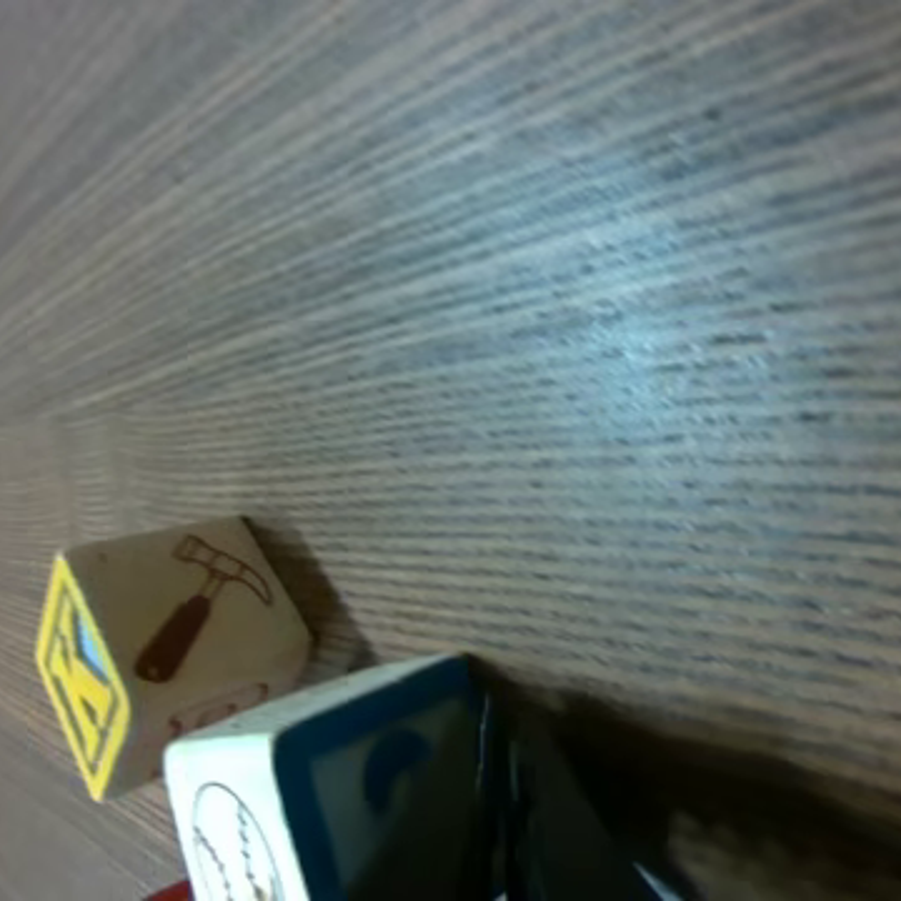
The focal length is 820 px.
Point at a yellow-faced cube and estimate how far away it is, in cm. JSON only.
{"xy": [171, 641], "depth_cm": 11.8}
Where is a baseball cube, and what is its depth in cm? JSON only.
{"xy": [321, 787], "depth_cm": 8.3}
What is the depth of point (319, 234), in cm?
11.7
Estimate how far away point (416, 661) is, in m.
0.11
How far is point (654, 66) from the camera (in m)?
0.08
